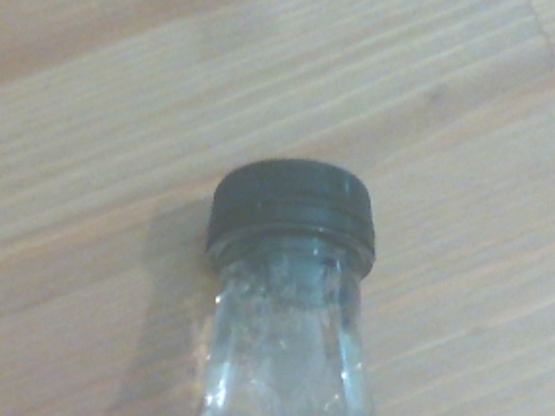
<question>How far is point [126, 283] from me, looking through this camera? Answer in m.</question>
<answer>Roughly 0.305 metres from the viewpoint.</answer>
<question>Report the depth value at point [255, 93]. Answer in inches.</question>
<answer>12.8 inches.</answer>
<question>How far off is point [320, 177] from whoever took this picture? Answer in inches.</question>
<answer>Close to 11.2 inches.</answer>
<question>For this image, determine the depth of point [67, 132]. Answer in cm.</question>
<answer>Estimated at 31.5 centimetres.</answer>
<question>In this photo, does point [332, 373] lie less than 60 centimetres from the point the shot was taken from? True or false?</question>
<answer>True</answer>
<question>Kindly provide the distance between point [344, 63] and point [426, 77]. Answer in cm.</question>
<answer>They're about 2.3 centimetres apart.</answer>
